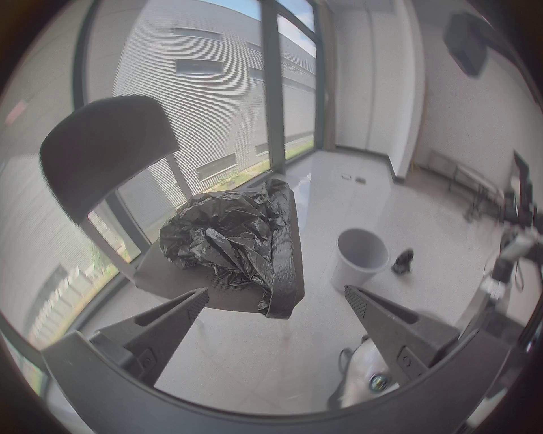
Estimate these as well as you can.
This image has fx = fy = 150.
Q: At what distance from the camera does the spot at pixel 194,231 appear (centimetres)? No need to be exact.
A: 23 cm
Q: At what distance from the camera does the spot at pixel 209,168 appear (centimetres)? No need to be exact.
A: 104 cm
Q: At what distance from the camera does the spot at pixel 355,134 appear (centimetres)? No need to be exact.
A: 232 cm
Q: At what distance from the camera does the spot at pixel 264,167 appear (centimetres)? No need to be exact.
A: 159 cm
